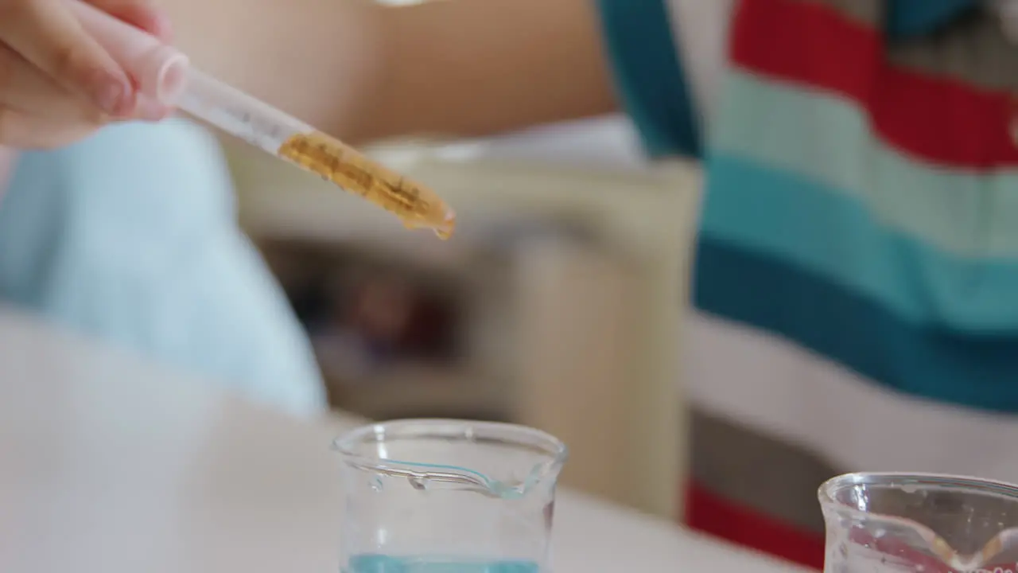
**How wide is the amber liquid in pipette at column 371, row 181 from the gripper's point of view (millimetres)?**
8mm.

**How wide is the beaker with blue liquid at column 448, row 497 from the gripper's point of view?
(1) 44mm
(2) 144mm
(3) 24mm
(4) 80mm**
(1)

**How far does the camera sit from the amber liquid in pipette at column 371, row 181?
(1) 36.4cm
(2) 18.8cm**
(1)

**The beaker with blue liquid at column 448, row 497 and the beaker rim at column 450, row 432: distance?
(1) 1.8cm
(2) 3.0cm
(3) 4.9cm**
(2)

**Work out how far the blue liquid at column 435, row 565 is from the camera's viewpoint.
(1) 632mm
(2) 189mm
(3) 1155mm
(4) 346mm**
(4)

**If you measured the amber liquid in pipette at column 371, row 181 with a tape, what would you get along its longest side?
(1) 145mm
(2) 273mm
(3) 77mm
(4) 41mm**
(4)

